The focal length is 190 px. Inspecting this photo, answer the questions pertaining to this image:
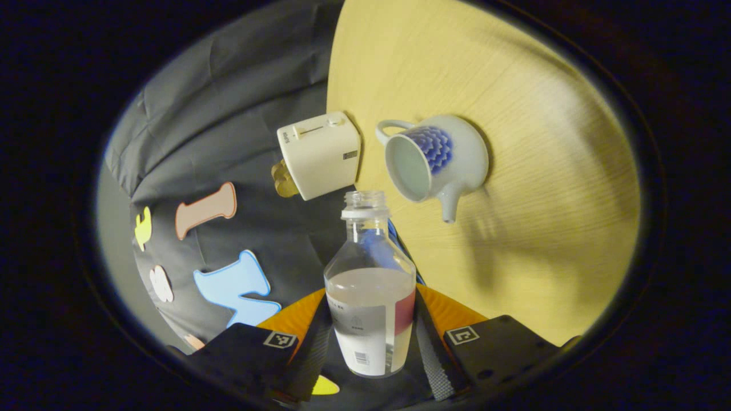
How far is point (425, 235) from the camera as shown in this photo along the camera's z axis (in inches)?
12.23

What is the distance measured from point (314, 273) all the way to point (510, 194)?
1.646ft

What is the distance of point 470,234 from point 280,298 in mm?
520

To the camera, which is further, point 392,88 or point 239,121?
point 239,121

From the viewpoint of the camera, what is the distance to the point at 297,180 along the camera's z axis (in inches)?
14.19

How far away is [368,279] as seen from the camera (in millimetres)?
102

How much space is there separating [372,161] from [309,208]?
26.8 centimetres

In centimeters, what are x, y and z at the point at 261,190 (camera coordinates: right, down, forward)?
(-34.4, -6.5, 52.3)

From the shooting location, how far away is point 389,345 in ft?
0.32

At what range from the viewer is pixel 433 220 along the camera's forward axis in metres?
0.27

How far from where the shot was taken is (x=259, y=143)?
1.830 ft

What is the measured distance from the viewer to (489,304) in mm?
203

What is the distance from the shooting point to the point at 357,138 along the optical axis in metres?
0.34

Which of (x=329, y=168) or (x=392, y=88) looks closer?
(x=392, y=88)

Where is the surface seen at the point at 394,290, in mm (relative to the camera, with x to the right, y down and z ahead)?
(17, 58, 101)

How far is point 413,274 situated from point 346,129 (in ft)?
1.08

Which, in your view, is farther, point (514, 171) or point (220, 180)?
point (220, 180)

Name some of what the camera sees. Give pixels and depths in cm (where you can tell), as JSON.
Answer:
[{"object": "white toaster", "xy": [320, 154], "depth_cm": 32.8}, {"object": "wooden table", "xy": [542, 171]}, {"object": "white teapot", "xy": [451, 162]}, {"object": "clear water bottle", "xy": [370, 319]}]
